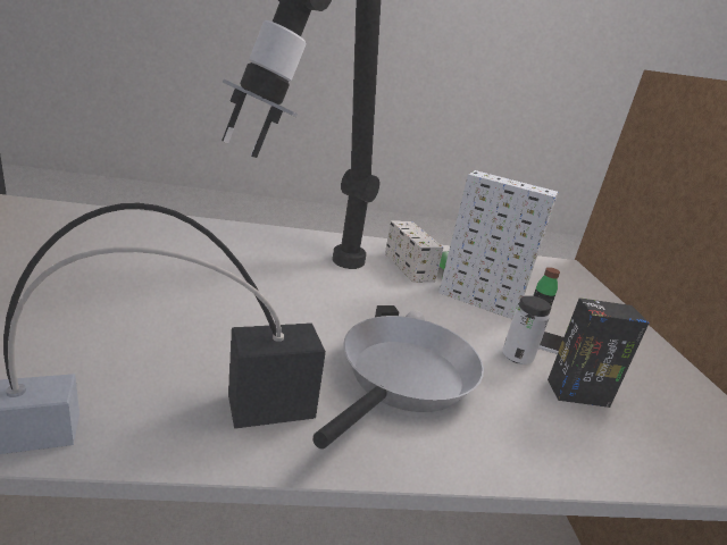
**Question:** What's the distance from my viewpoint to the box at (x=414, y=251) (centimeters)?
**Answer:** It's roughly 119.4 cm from the lens.

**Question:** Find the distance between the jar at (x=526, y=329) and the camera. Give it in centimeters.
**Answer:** I'd estimate 91.8 cm.

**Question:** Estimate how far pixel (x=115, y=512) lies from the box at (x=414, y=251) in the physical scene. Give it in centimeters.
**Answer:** They're about 97.6 cm apart.

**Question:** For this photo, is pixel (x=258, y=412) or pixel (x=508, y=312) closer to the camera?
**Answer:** Going with pixel (x=258, y=412).

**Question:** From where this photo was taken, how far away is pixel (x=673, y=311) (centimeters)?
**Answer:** Somewhere near 112.6 cm.

